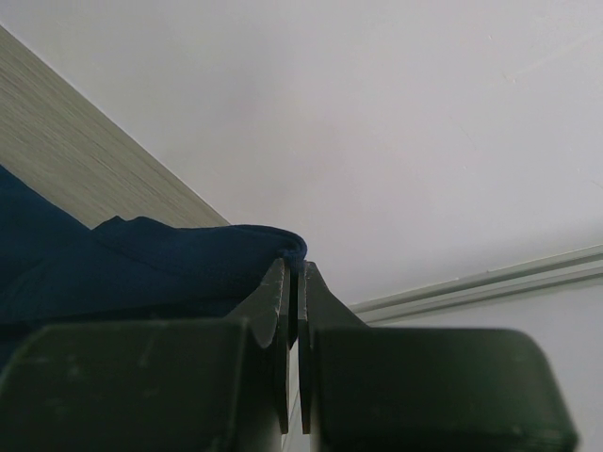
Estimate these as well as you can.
Q1. how far is the pale wall located at [424, 113] from the spot at pixel [119, 18] in real life
Answer in millimetres. (Use n/a if it's out of view.)
A1. They're about 315 millimeters apart.

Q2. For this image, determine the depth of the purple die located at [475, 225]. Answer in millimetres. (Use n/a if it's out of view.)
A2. n/a

